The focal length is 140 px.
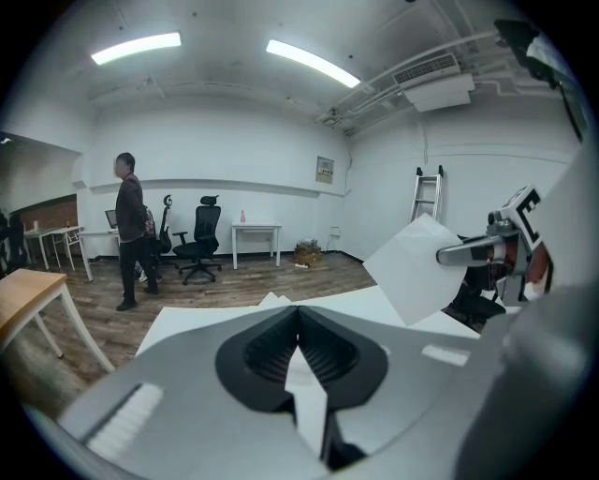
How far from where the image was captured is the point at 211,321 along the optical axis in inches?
11.74

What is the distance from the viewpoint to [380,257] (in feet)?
0.728

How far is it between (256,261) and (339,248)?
1793 millimetres

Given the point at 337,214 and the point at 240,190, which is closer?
the point at 240,190

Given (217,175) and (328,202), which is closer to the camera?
(217,175)

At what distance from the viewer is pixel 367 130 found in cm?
212.3

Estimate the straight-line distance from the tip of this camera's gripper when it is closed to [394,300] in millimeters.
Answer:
195

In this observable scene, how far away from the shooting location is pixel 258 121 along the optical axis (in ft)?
6.104

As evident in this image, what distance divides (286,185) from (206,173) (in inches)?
51.40

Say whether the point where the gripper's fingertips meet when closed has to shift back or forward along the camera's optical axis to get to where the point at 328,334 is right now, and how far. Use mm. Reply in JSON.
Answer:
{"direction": "back", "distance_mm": 38}

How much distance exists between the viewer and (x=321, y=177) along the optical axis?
252.7cm

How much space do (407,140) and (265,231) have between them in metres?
2.662

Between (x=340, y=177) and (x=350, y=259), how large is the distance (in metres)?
1.685

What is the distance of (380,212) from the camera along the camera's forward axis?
2123mm

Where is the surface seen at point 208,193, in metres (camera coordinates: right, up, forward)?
(-1.338, 0.718, 1.957)

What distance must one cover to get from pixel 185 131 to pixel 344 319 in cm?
274.9

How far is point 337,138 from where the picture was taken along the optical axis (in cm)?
243.2

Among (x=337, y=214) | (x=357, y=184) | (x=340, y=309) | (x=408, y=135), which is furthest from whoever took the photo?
(x=337, y=214)

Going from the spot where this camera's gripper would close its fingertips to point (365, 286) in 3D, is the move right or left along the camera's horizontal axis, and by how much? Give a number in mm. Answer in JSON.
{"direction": "right", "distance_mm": 980}

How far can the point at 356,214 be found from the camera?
2.592m

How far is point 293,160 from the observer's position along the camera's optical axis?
88.94 inches

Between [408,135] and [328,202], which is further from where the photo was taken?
[328,202]

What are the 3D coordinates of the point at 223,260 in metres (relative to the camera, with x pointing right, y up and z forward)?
(-1.186, -0.350, 2.216)

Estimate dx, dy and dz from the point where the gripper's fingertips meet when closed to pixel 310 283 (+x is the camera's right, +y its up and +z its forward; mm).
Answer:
(209, -530, 1692)

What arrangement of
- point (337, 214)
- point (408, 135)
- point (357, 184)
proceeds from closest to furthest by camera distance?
point (408, 135), point (357, 184), point (337, 214)

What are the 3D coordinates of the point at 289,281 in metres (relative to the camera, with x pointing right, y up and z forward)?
(-0.055, -0.559, 1.814)

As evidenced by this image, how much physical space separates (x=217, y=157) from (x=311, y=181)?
1.629m
